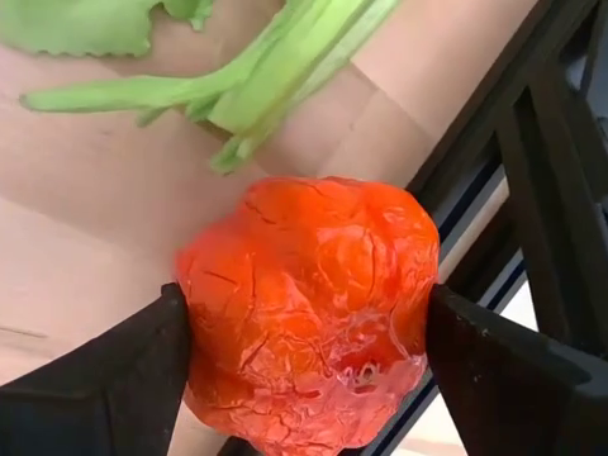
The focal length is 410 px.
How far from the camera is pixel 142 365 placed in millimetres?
68

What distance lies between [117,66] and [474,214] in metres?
0.136

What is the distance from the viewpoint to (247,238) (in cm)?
9.3

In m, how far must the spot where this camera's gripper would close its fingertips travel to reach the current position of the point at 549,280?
0.063

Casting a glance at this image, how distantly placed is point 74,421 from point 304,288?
5.0 centimetres

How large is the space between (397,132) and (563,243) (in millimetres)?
68

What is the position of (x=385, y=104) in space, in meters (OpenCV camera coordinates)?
(0.029, -0.045, 0.151)

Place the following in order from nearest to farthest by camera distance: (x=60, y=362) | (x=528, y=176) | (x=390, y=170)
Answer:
1. (x=60, y=362)
2. (x=528, y=176)
3. (x=390, y=170)

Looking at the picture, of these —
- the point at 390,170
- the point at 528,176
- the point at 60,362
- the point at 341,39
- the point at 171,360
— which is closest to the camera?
the point at 60,362

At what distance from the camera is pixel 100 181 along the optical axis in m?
0.120

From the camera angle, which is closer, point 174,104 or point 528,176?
point 174,104

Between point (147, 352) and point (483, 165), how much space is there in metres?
0.134

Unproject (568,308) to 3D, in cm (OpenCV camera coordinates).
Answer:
(6.7, 2.0, 10.8)

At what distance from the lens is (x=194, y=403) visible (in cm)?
9.6

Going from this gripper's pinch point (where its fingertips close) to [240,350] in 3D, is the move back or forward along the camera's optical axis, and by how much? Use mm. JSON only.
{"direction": "back", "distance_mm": 23}

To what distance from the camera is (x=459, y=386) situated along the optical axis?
89mm

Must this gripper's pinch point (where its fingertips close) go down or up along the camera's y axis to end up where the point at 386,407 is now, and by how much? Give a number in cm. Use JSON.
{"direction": "down", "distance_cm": 2.7}

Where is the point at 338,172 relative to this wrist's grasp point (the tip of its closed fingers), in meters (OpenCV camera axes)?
(0.010, -0.040, 0.045)

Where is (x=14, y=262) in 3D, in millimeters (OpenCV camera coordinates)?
(-88, 11, 118)

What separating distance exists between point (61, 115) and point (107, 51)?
0.072 ft

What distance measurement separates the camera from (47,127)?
0.354ft

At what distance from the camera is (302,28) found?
99mm

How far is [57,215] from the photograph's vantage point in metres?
0.118

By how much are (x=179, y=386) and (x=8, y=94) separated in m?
0.087

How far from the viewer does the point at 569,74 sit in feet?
0.466

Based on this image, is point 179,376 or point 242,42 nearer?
point 179,376

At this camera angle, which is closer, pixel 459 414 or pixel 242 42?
pixel 459 414
